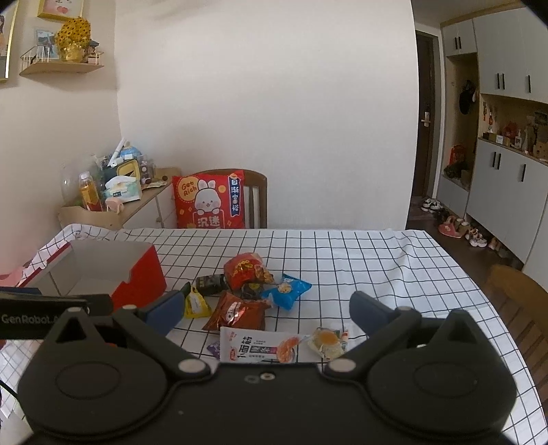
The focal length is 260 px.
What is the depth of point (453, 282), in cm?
46.0
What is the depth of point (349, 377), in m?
0.052
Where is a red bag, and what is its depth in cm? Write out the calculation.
Position in the image: (208, 201)
Edges: (175, 200), (243, 199)
Size in the image = sqrt((243 - 175)^2 + (200 - 199)^2) = 68 px
True size: about 33.9 cm
Distance from the camera = focal length * true size / size in the image = 260 * 33.9 / 68 = 129.6 cm
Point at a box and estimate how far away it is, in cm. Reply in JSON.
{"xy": [120, 269], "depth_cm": 51.0}
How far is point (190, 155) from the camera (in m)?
1.249
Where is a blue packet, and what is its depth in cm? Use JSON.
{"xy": [291, 288], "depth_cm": 45.3}
